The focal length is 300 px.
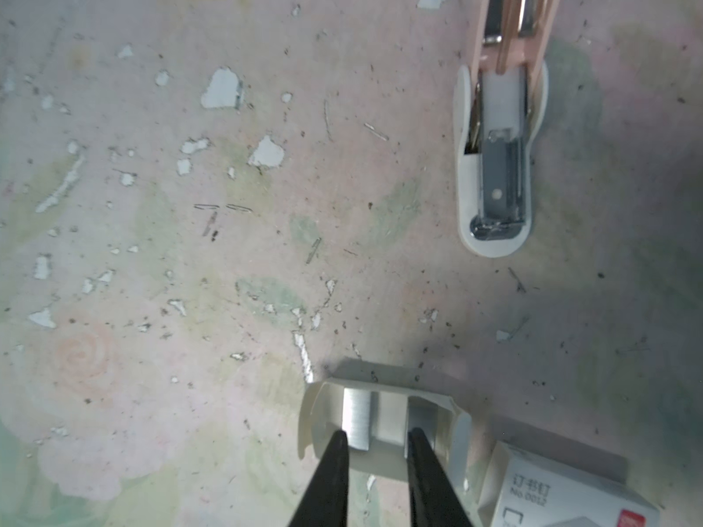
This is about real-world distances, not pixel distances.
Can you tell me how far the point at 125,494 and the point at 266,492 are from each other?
7.5cm

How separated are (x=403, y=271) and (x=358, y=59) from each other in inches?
3.51

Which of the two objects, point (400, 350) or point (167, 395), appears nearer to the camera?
point (400, 350)

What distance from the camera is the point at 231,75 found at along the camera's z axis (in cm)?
14.5

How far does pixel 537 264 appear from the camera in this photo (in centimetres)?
11.7

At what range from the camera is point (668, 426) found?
0.11 metres

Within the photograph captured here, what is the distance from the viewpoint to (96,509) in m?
0.16

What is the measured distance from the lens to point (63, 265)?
0.16m

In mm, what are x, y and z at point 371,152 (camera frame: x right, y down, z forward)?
(9, -45, 132)

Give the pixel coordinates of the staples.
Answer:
(356, 411)

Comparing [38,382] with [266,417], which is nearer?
[266,417]

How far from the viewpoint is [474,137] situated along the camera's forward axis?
10.9 centimetres

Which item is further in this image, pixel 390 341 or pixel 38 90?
pixel 38 90

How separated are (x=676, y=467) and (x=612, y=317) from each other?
0.06 m

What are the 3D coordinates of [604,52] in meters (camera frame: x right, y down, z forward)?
(0.101, -0.079, 0.114)

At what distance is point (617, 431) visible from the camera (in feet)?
0.36

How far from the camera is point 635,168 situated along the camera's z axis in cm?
11.1

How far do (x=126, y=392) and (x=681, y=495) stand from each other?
0.25 metres
